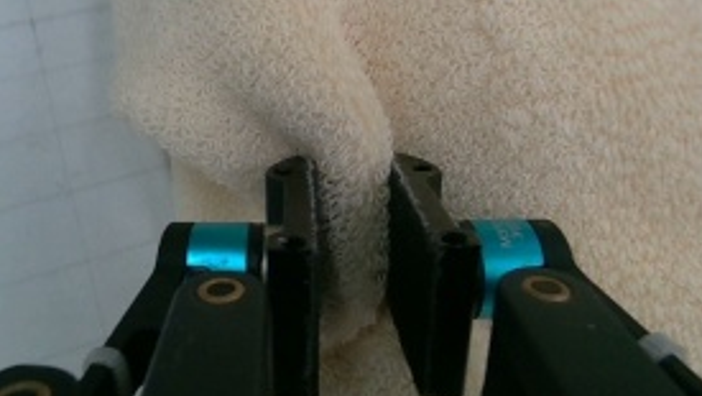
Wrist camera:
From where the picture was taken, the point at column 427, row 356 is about 3.3 in away.
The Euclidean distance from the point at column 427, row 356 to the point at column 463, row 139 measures 2.7 in.
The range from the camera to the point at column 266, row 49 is 4.2 in.
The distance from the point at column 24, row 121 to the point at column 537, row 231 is 5.1 in.
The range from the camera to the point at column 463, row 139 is 5.5 in.
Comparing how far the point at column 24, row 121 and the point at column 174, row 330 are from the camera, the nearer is the point at column 174, row 330.
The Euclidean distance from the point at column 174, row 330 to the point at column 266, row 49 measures 2.5 in.
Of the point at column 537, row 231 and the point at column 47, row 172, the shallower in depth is the point at column 537, row 231.
